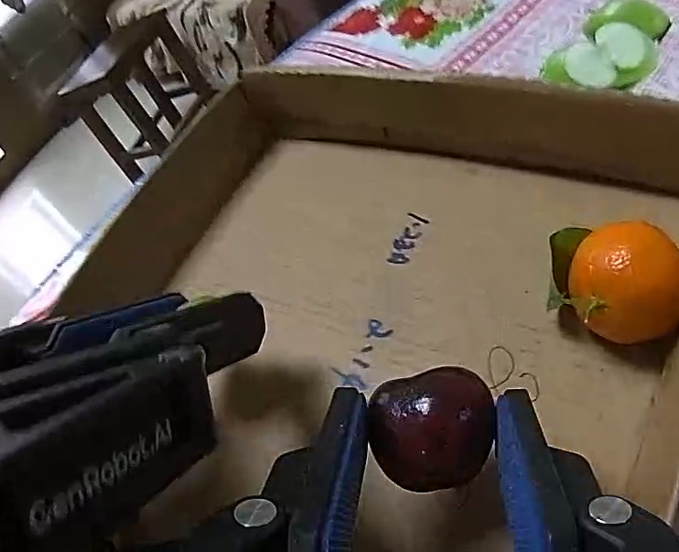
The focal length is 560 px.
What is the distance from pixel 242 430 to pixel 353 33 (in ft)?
0.77

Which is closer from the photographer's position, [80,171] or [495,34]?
[495,34]

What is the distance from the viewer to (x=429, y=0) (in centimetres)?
30.3

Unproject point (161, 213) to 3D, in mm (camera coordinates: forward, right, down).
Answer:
(232, -77, -26)

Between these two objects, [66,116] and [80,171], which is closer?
[80,171]

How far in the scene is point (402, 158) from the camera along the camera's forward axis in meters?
0.22

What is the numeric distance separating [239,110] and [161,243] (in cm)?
7.1

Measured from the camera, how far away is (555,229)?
17.7 cm

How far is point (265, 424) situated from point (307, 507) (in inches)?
3.88

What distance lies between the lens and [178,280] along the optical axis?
0.23m

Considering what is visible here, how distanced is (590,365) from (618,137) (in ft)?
0.25

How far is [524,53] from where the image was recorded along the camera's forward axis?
244 millimetres

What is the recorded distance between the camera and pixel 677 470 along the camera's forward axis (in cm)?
9.3

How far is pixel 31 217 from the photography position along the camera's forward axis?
89.74 inches

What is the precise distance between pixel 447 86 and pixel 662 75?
10.1 cm

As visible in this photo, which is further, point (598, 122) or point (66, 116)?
point (66, 116)

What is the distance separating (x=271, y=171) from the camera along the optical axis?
25.3 centimetres

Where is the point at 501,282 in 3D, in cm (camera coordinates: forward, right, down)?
(17.3, 5.1, 0.2)

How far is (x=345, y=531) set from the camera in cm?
8.2

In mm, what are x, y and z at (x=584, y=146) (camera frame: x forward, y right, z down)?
(173, 81, -44)

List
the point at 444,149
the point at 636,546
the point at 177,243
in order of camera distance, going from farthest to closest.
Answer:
the point at 177,243 > the point at 444,149 > the point at 636,546

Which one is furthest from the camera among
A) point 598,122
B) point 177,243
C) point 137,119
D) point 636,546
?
point 137,119

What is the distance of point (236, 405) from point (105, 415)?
0.12 meters
